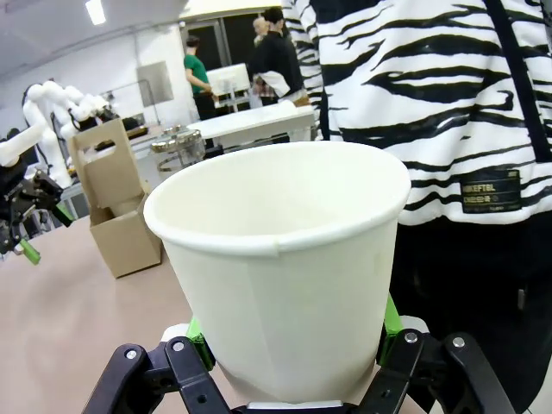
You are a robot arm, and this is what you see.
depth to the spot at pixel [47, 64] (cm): 441
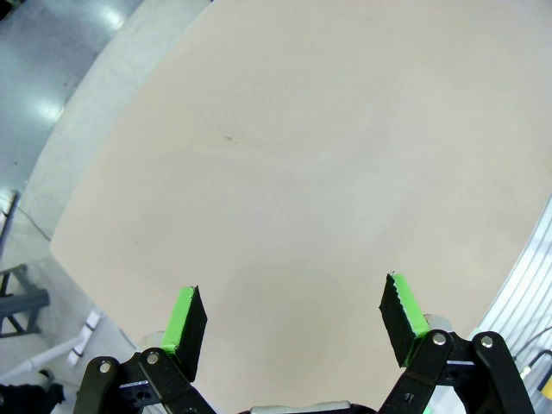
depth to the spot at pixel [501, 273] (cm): 36
